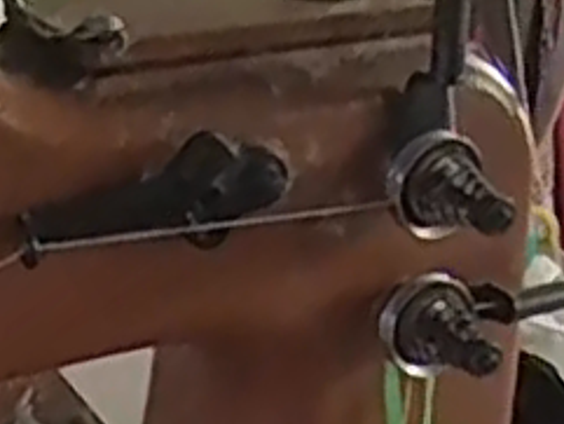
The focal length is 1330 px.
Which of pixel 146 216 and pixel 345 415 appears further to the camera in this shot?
pixel 345 415

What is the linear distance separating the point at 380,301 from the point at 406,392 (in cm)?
3.1

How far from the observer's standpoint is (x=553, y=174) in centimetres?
119.8

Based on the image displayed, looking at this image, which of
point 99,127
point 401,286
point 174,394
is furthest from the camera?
point 174,394

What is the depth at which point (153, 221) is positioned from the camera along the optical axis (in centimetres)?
36.9

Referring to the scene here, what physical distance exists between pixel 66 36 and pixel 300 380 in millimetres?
142

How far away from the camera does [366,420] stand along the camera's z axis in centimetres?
43.3

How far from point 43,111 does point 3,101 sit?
0.034 feet

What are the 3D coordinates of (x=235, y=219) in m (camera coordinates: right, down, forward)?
(-0.013, 0.002, 0.370)

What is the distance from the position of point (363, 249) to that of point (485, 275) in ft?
0.15

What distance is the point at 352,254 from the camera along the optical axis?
42.2 cm

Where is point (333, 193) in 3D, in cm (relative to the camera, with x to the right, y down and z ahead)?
(1.5, -0.6, 39.7)

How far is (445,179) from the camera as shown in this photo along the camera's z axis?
0.39 m

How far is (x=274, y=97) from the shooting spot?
1.256 ft

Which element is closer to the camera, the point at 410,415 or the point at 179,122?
the point at 179,122

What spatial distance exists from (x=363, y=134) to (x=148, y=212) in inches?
2.79

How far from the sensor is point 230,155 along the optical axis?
1.212 ft

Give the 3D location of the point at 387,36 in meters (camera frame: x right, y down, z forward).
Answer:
(0.032, -0.053, 0.406)

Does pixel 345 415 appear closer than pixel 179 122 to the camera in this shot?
No

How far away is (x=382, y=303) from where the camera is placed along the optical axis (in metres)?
0.42

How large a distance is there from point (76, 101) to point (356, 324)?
121 mm

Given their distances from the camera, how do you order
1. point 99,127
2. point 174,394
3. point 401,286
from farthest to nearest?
point 174,394, point 401,286, point 99,127

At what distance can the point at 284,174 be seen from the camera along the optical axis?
0.38 meters
